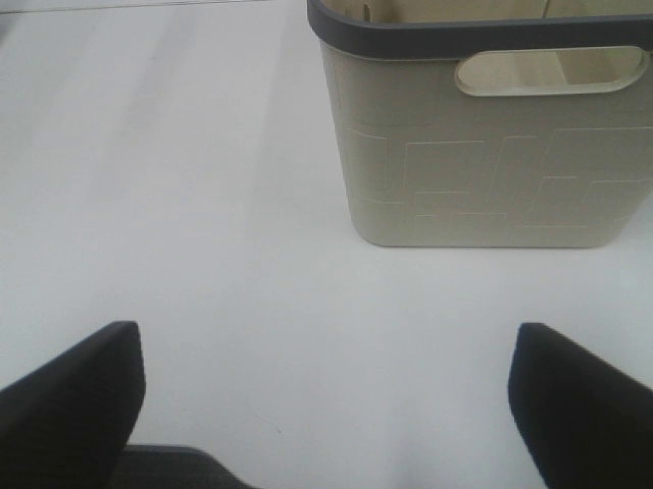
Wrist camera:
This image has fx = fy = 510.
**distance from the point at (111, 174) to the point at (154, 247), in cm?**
9.2 cm

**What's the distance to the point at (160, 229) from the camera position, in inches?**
15.1 in

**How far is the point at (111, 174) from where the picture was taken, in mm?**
424 mm

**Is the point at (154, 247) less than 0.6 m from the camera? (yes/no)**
yes

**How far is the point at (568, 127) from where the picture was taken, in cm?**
23.6 cm

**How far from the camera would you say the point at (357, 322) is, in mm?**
324 mm

